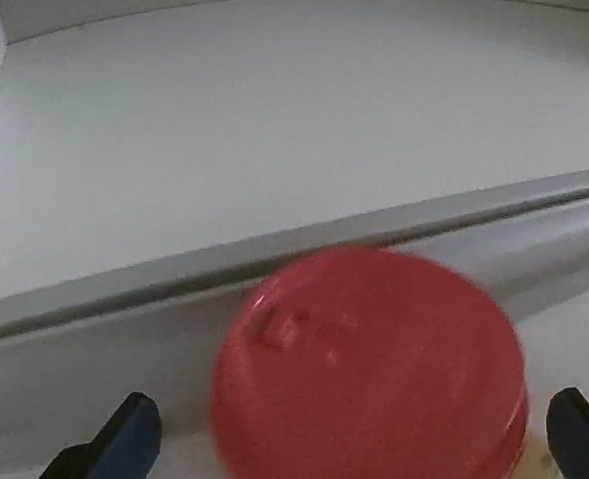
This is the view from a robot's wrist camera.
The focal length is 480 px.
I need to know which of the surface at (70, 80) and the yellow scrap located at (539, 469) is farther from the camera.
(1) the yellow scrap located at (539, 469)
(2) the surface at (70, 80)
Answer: 2
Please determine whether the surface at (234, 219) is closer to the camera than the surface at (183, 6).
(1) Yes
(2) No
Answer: 1
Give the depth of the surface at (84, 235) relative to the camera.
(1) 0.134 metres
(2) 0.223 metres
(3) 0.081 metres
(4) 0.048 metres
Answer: 1
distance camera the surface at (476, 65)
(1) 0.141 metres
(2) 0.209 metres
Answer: 2
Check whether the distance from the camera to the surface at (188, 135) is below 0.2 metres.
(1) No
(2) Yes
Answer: 2
